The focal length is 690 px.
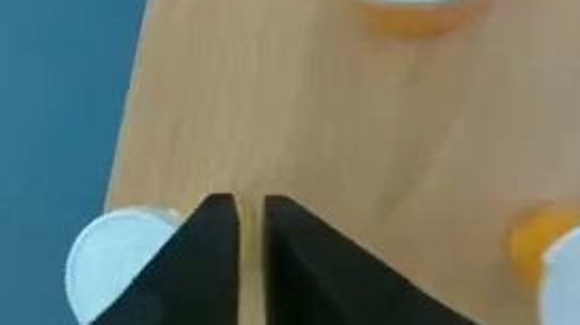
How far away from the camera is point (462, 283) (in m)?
0.184

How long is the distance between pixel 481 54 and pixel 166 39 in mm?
84

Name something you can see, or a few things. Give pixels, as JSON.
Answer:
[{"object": "small white cap", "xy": [117, 262]}]

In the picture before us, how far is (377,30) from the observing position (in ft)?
0.604

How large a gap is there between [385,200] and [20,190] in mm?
153

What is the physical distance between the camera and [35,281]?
265 mm

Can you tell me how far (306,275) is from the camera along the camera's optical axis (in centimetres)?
7.8

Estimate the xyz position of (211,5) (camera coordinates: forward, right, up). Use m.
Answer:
(0.191, -0.023, 0.045)

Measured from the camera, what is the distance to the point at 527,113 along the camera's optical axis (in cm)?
18.2

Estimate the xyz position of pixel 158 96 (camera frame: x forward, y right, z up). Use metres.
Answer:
(0.194, -0.038, 0.019)

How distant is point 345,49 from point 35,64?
13.7 cm

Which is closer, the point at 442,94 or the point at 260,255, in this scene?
the point at 260,255

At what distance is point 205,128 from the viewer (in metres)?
0.192

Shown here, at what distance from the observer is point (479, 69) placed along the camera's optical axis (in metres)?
0.182

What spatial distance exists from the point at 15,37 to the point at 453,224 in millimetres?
180

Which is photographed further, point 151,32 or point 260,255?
point 151,32

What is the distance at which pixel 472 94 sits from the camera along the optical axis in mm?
182
